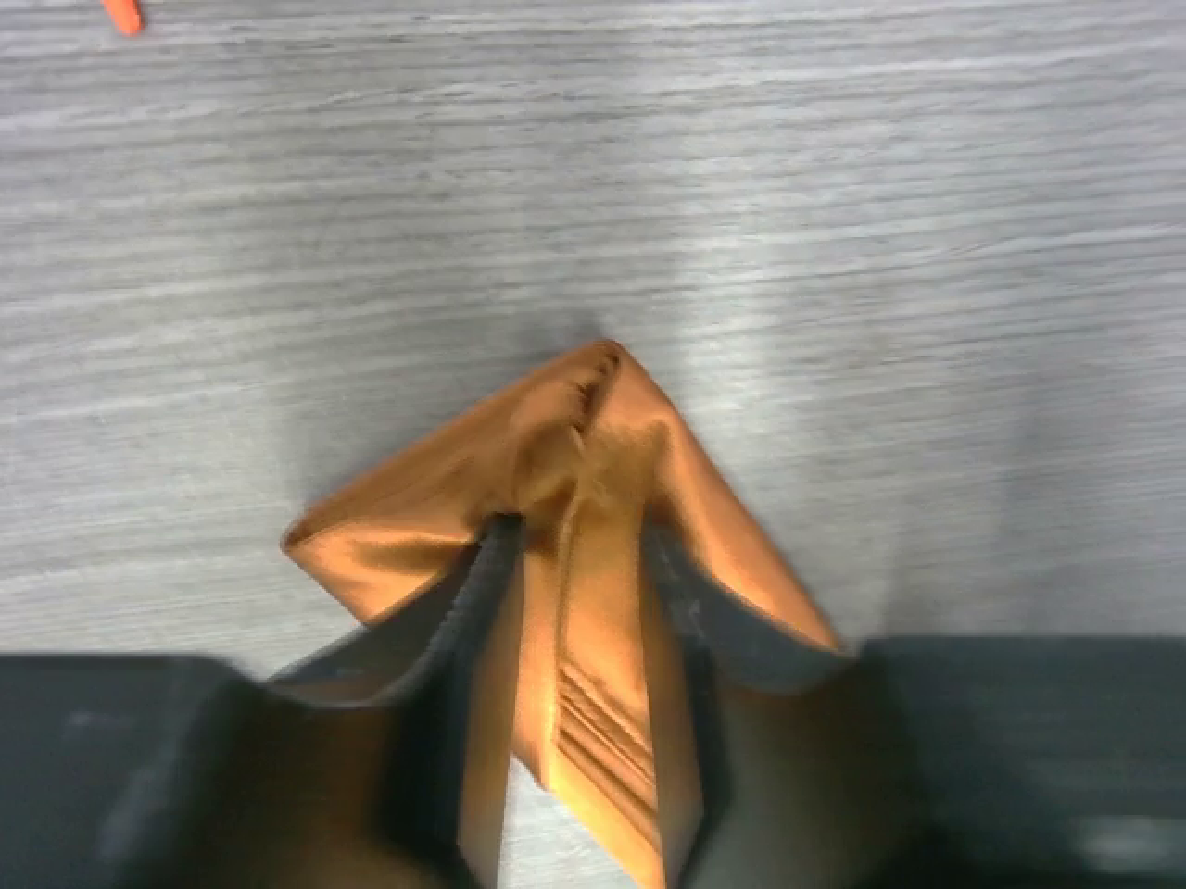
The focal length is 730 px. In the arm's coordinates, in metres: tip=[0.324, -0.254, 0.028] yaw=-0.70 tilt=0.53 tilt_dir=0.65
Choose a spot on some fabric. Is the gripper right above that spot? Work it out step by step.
Fabric: pixel (579, 449)
Spot straight below the gripper: (576, 530)
Gap right in the image ≈ 0.000 m
Gap up in the image ≈ 0.018 m
Image right, in the arm's axes = (cos(yaw), sin(yaw)) = (cos(-0.70), sin(-0.70)) = (0.765, -0.644)
Image up, in the arm's axes = (-sin(yaw), cos(yaw)) = (0.644, 0.765)
Move = gap right × image right + gap up × image up = 0.000 × (0.765, -0.644) + 0.018 × (0.644, 0.765) = (0.012, 0.014) m
Target = tip + move = (0.324, -0.254) + (0.012, 0.014) = (0.336, -0.240) m
Length of the move = √(0.012² + 0.014²) = 0.018 m
Lined up (within 0.02 m)? 0.018 < 0.02, so yes
